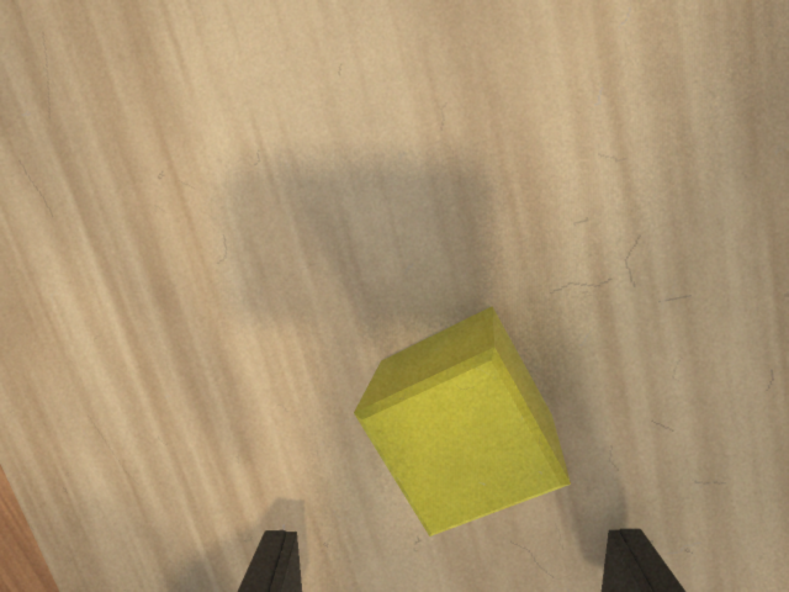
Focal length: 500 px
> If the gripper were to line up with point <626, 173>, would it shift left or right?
Right.
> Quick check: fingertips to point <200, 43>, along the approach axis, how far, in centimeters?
Approximately 2.2 centimeters.
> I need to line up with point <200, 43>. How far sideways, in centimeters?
Left by 5.5 centimeters.
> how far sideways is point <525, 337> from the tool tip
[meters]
Right by 0.016 meters.
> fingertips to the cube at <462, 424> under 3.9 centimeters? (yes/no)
No.
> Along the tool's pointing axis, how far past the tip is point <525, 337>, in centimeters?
Approximately 0.9 centimeters.
